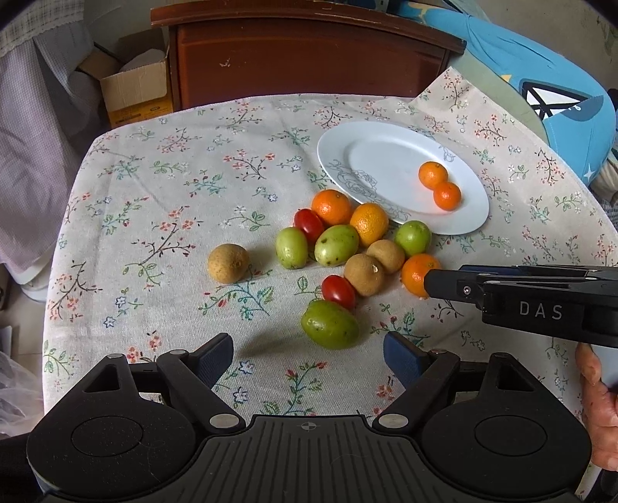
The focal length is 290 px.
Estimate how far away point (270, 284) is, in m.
0.199
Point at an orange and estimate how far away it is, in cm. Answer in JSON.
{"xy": [417, 266], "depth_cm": 20.0}
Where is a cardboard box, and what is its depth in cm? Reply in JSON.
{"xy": [136, 95], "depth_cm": 37.0}
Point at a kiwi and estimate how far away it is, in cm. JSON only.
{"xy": [363, 271], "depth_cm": 18.9}
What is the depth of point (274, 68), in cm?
33.4
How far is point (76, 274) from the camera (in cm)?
17.6
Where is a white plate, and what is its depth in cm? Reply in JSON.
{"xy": [374, 161], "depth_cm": 30.7}
